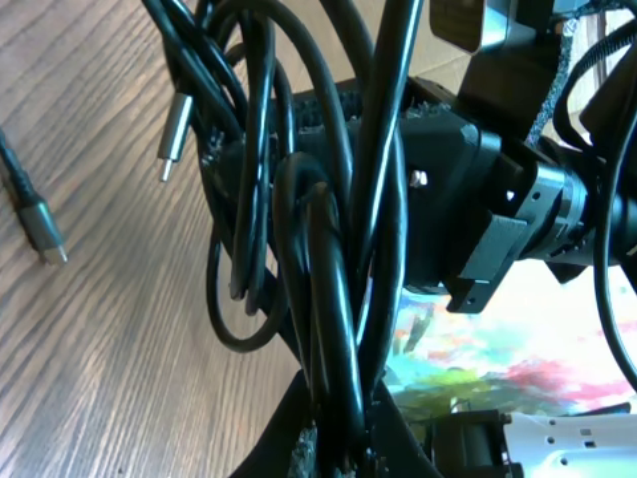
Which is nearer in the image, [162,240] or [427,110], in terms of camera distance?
[427,110]

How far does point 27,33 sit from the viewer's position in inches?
8.79

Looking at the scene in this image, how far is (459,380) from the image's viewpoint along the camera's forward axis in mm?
1464

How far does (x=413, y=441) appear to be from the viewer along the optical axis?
0.06 meters

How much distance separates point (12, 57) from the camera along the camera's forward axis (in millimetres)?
213

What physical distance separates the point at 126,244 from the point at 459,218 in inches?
7.44

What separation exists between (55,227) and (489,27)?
202 millimetres

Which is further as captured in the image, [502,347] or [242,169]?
[502,347]

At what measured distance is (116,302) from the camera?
9.29 inches

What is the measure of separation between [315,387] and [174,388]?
210mm

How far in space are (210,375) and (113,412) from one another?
0.08m

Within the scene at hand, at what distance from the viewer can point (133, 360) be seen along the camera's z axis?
23.7cm

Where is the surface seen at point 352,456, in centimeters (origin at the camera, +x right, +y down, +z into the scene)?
(0.6, 4.0, 7.9)

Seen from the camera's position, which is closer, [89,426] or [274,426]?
[274,426]

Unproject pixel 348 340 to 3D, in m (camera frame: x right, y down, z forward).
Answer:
(0.005, 0.018, 0.076)

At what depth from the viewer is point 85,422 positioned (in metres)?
0.20

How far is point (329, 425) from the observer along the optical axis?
78 millimetres
